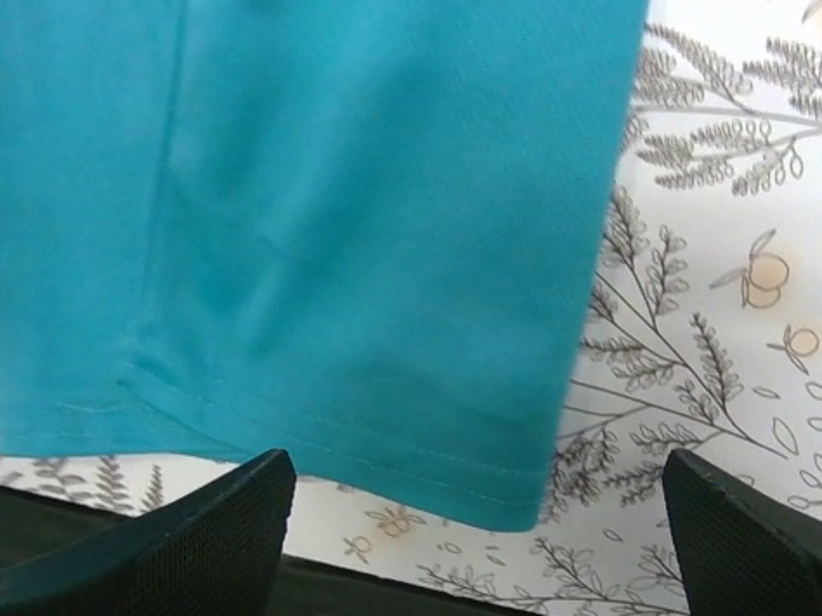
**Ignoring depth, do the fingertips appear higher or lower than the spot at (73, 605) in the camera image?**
Higher.

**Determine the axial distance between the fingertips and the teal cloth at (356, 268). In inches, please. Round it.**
2 inches.

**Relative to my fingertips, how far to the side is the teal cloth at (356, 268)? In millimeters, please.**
33 millimeters left.

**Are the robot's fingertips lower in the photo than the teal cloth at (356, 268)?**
Yes.

